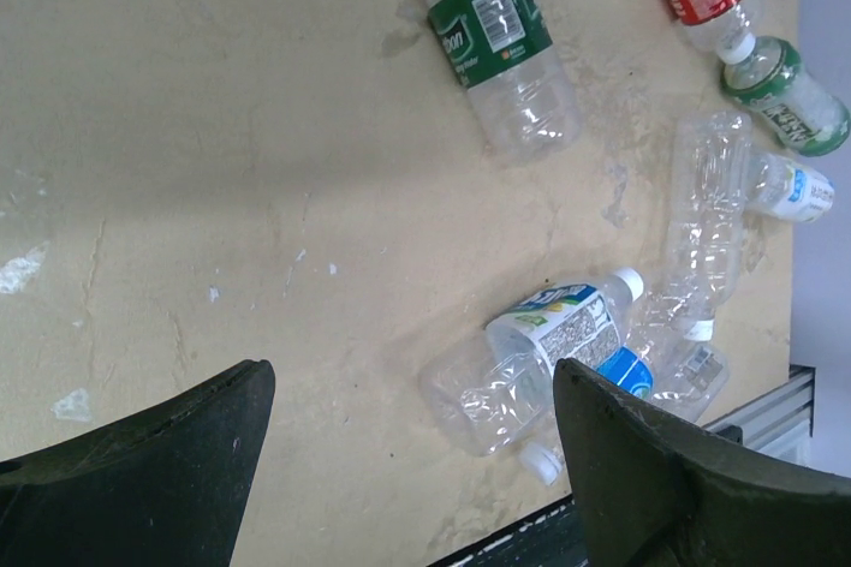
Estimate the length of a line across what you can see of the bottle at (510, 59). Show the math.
True size ≈ 6.2 cm
Edge pixels: (462, 84), (551, 40)
Size in the image = √((551 - 462)² + (84 - 40)²) = 99 px
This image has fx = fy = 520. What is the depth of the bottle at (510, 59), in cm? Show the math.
Depth = focal length · true size / size in the image = 520 · 6.2 / 99 = 32.6 cm
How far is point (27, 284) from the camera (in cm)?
24.2
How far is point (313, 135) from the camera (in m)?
0.310
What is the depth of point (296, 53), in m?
0.300
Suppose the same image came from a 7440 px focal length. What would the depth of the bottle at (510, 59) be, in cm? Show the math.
Depth = focal length · true size / size in the image = 7440 · 6.2 / 99 = 465.9 cm
